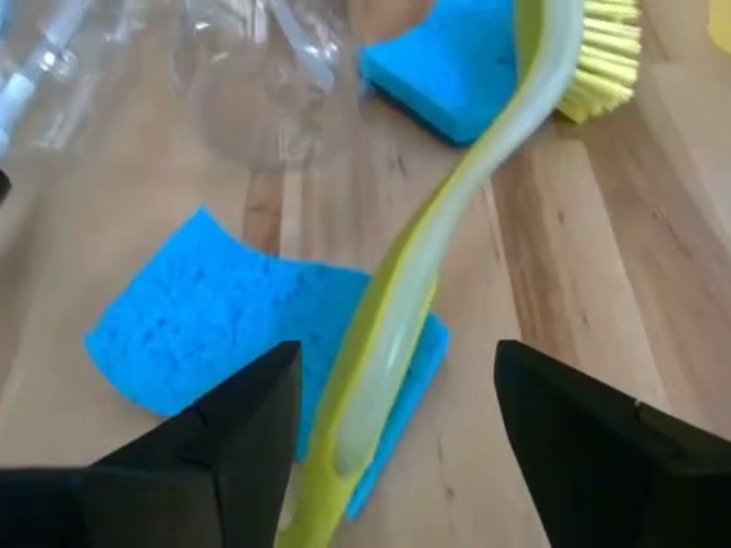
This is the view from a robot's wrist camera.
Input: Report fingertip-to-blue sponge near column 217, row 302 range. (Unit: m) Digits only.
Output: 0.082
